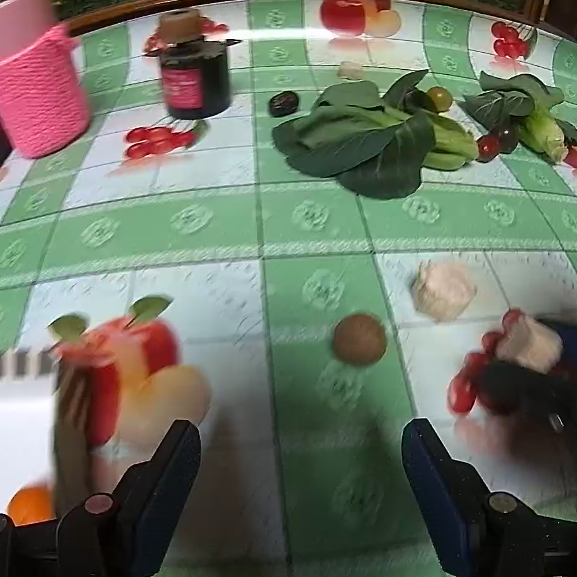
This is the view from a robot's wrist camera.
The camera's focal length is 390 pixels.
- For someone standing opposite the camera and facing it, is the brown ball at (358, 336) to their right or left of the pink knitted jar?
- Left.
- For a person facing the camera, which one is on their right, the pink knitted jar or the brown ball?
- The pink knitted jar.
